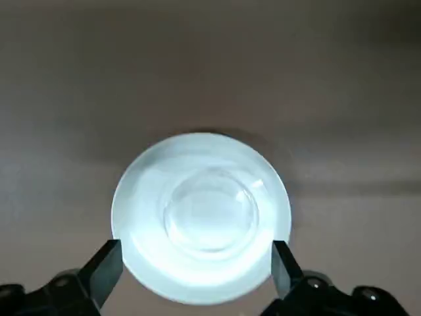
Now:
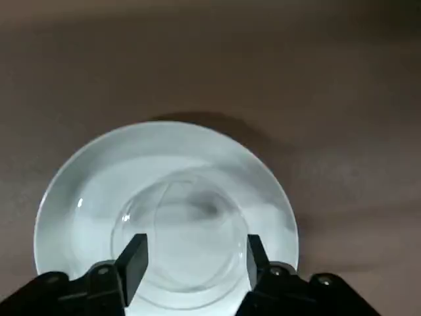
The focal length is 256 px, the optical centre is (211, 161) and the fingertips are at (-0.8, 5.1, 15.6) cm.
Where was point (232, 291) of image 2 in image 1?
[243, 251]
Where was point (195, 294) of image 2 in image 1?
[215, 253]
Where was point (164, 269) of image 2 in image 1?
[194, 235]
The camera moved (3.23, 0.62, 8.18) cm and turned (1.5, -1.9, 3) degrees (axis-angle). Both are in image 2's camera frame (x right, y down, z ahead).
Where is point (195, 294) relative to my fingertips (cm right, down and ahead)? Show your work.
In image 1: (215, 253)
Lens distortion: small
Corrected for the turn = (215, 253) rotated by (-1.5, 1.9, -3) degrees = (229, 260)
Shift in x = 229 − 195 = 34 px
Pixels from centre = 229 − 211 = 18 px
Depth = (focal length × move right − pixels from centre × move ahead) / shift = (256 × 3.23 − 18 × 8.18) / 34 = (826.88 − 147.24) / 34 = 679.64 / 34 = 20.0 cm
Right of the camera = (x − centre x) × depth / focal length = (195 − 211) × 20.0 / 256 = -1.2 cm
Down from the camera = (y − centre y) × depth / focal length = (294 − 161) × 20.0 / 256 = 10.4 cm
Offset = (right, down, depth) − fingertips = (-1.2, 10.4, 20.0) − (-0.8, 5.1, 15.6) = (-0.4, 5.3, 4.4) cm
Is that point where the fingertips would close? no
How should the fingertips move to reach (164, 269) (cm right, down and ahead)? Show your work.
In image 1: (194, 235)
Lens distortion: small
Corrected for the turn = (194, 235) rotated by (-1.5, 1.9, -3) degrees = (207, 243)
Shift in x = 207 − 164 = 43 px
Pixels from centre = 207 − 211 = -4 px
Depth = (focal length × move right − pixels from centre × move ahead) / shift = (256 × 3.23 − (-4) × 8.18) / 43 = (826.88 − (-32.72)) / 43 = 859.6 / 43 = 20.0 cm
Right of the camera = (x − centre x) × depth / focal length = (164 − 211) × 20.0 / 256 = -3.7 cm
Down from the camera = (y − centre y) × depth / focal length = (269 − 161) × 20.0 / 256 = 8.4 cm
Offset = (right, down, depth) − fingertips = (-3.7, 8.4, 20.0) − (-0.8, 5.1, 15.6) = (-2.9, 3.3, 4.4) cm
Is that point where the fingertips would close? no
